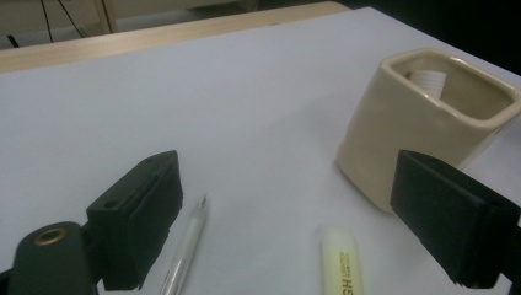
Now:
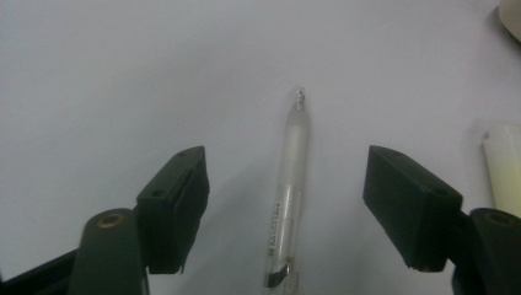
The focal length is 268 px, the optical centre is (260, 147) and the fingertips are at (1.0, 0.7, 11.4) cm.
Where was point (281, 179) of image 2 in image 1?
[176, 253]
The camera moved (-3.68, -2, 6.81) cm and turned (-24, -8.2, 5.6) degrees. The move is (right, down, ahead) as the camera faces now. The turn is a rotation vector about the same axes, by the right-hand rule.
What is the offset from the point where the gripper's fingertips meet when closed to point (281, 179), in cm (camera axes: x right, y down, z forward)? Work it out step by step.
Same point in image 1: (176, 253)
Lens distortion: small
Corrected for the turn = (176, 253) rotated by (24, 8.2, -5.6) degrees = (226, 139)
Disparity in x = 226 - 281 = -55 px
Pixels from centre = 226 - 260 = -34 px
Depth = (focal length × move right - pixels from centre × move ahead) / disparity = (268 × (-3.68) - (-34) × 6.81) / (-55) = (-986.24 - (-231.54)) / (-55) = -754.7 / (-55) = 13.7 cm
Right of the camera = (x - centre x) × depth / focal length = (281 - 260) × 13.7 / 268 = 1.1 cm
Down from the camera = (y - centre y) × depth / focal length = (179 - 147) × 13.7 / 268 = 1.6 cm
From the fingertips = (right, down, depth) - fingertips = (1.1, 1.6, 13.7) - (1.0, 0.7, 11.4) = (0.1, 0.9, 2.3) cm
Between the fingers? no
